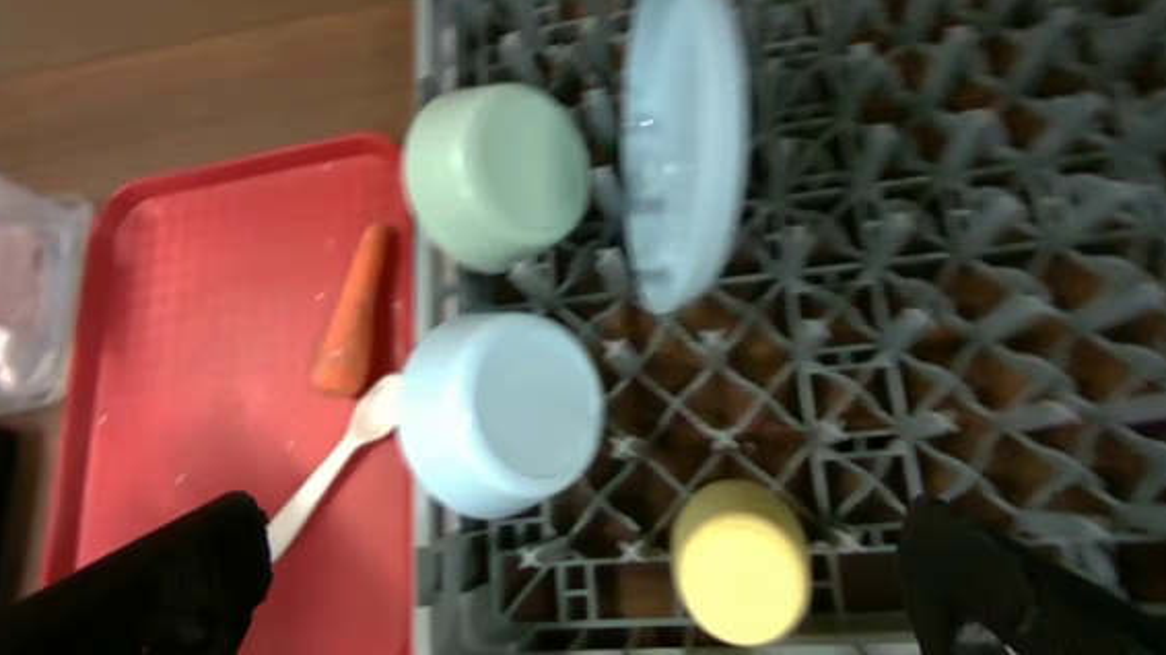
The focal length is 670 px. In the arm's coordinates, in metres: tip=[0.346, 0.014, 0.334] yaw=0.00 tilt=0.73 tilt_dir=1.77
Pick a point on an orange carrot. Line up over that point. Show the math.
Orange carrot: at (343, 365)
Spot straight below the gripper: (681, 491)
Error right in the image ≈ -0.226 m
Error up in the image ≈ 0.082 m
Image right, in the arm's axes = (cos(yaw), sin(yaw)) = (cos(0.00), sin(0.00)) = (1.000, 0.000)
Image up, in the arm's axes = (-sin(yaw), cos(yaw)) = (0.000, 1.000)
Move = error right * image right + error up * image up = -0.226 * (1.000, 0.000) + 0.082 * (0.000, 1.000) = (-0.226, 0.082) m
Goal = tip + move = (0.346, 0.014) + (-0.226, 0.082) = (0.120, 0.096) m
Length of the move = sqrt((-0.226)^2 + 0.082^2) = 0.240 m
Lined up before the move (within 0.02 m)? 0.240 >= 0.02, so no
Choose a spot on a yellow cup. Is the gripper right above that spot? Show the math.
Yellow cup: at (740, 540)
Spot straight below the gripper: (681, 491)
Error right in the image ≈ 0.031 m
Error up in the image ≈ -0.019 m
Image right, in the arm's axes = (cos(yaw), sin(yaw)) = (cos(0.00), sin(0.00)) = (1.000, 0.000)
Image up, in the arm's axes = (-sin(yaw), cos(yaw)) = (0.000, 1.000)
Move = error right * image right + error up * image up = 0.031 * (1.000, 0.000) + (-0.019) * (0.000, 1.000) = (0.031, -0.019) m
Goal = tip + move = (0.346, 0.014) + (0.031, -0.019) = (0.377, -0.005) m
Length of the move = sqrt(0.031^2 + (-0.019)^2) = 0.036 m
Lined up (within 0.02 m)? 0.036 >= 0.02, so no
